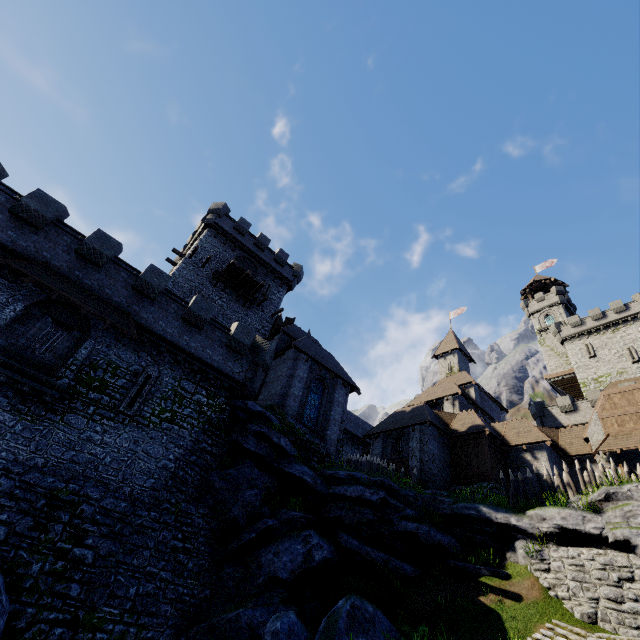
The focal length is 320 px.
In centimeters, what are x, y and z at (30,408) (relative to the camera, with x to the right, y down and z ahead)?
(-1190, 364, 1315)

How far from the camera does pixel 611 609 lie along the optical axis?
38.2 feet

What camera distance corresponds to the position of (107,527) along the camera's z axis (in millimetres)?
12852

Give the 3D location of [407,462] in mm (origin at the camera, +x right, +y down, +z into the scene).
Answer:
(6840, 11140, 25016)

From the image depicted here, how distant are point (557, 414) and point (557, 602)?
31.4m

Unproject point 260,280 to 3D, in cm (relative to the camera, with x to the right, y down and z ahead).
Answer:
(-600, -398, 3228)

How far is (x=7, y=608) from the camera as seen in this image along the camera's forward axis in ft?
32.0

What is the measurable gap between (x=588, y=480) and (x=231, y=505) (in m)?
18.6

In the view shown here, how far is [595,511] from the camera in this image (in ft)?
46.9

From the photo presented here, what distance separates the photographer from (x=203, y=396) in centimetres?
1802

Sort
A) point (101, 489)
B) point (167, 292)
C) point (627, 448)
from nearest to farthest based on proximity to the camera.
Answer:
point (101, 489), point (167, 292), point (627, 448)

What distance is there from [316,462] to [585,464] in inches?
809

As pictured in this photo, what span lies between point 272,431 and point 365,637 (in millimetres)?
9525

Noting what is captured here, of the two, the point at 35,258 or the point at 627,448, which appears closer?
the point at 35,258

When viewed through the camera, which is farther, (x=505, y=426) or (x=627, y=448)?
(x=505, y=426)

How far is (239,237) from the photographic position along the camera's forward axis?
32156 millimetres

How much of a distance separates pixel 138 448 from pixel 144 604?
232 inches

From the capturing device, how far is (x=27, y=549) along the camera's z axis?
11.2 metres

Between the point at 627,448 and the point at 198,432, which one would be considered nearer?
the point at 198,432

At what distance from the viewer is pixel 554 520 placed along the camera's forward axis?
1439 cm

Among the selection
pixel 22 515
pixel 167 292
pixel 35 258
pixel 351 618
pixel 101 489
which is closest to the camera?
pixel 351 618

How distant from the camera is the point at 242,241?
32188 mm

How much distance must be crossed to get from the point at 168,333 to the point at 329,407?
1229 cm
